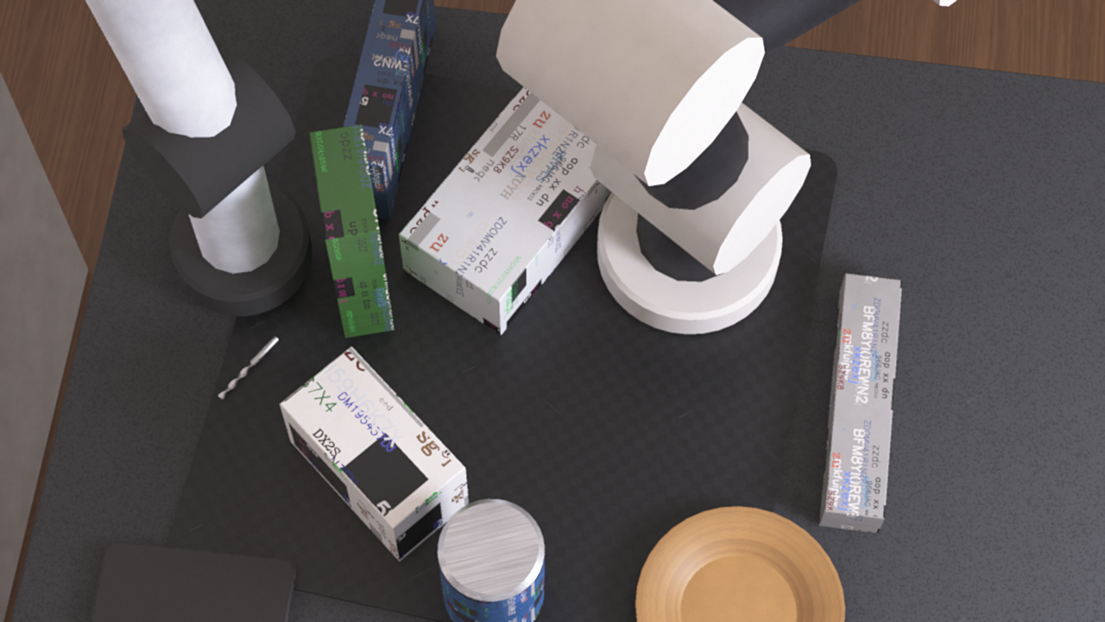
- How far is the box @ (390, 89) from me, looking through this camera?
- 1.66 metres
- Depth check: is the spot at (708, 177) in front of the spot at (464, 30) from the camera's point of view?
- Yes
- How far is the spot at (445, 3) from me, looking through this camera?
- 2.58 metres
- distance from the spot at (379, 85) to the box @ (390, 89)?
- 0.01 metres
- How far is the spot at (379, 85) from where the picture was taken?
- 1.66 metres
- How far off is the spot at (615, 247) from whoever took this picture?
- 1.67 metres
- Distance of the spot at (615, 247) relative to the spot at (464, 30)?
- 0.25 metres
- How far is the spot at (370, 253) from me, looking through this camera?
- 1.55 metres
